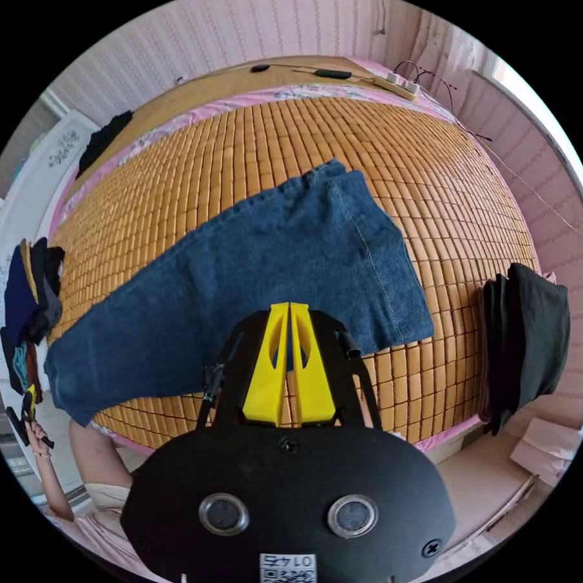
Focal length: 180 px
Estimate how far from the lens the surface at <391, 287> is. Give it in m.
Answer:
0.240 m.
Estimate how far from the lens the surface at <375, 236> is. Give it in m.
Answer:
0.256 m.
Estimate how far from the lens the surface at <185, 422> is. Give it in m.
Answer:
0.231 m.
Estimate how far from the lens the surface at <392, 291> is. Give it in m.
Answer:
0.239 m.
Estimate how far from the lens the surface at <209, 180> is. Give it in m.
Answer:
0.332 m.
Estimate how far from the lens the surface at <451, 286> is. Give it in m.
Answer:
0.243 m.
